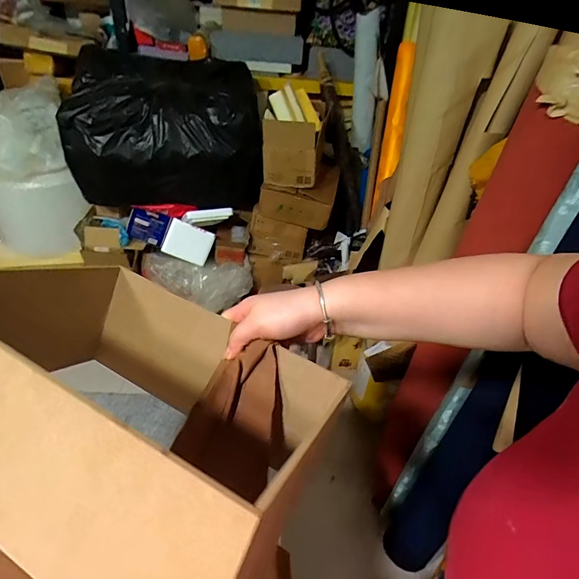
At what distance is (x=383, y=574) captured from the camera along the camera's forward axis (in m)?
1.344

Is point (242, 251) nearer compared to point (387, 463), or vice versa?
point (387, 463)

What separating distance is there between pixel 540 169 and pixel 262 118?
826mm

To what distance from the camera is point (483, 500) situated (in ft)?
0.754

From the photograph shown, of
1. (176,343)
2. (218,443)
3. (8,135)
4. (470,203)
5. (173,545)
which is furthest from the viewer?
(8,135)

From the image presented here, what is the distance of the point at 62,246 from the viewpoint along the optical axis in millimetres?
1575

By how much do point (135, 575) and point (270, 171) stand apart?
137.2 cm

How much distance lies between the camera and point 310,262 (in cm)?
179.1

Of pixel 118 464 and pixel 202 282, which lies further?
pixel 202 282

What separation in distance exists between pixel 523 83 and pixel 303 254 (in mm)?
1031

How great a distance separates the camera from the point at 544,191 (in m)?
1.078

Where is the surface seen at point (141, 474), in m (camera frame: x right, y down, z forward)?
(-0.084, 0.105, 0.228)

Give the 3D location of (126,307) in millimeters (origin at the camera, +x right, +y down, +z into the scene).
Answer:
(-208, 23, 510)

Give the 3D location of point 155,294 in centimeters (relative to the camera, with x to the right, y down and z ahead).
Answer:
(-16.3, 0.6, 48.7)

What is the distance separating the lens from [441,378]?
1.260 metres

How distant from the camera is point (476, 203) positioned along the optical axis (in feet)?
3.990

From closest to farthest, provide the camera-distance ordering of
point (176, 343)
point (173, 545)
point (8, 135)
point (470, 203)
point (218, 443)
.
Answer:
point (173, 545)
point (218, 443)
point (176, 343)
point (470, 203)
point (8, 135)

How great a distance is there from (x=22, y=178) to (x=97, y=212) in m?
0.266

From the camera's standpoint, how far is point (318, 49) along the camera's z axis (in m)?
1.274

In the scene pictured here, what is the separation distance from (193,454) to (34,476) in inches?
6.68

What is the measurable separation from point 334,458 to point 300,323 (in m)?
1.309

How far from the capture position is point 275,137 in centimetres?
134.0

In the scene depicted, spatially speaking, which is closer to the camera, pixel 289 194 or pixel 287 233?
pixel 289 194
